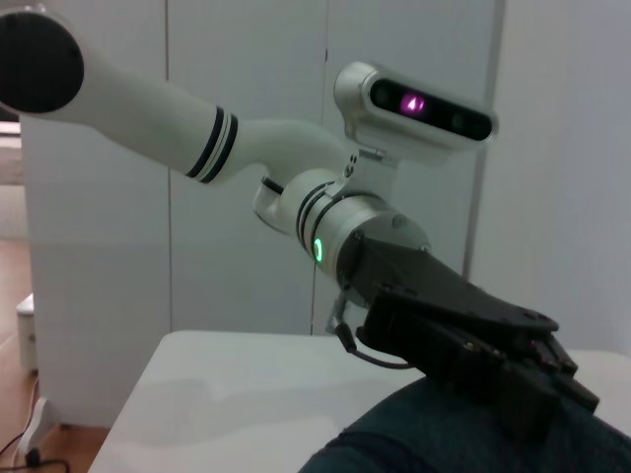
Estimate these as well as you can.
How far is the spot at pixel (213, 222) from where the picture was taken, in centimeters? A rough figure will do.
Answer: That's 158 centimeters.
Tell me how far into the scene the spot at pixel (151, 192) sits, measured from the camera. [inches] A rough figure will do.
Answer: I'd estimate 62 inches.
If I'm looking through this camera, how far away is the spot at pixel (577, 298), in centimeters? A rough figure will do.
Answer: The spot at pixel (577, 298) sits about 90 centimeters away.
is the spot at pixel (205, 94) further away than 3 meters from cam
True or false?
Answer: False.
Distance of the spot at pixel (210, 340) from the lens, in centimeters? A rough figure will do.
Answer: 74 centimeters or so.
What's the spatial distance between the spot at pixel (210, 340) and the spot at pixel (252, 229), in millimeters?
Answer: They're about 852 millimeters apart.
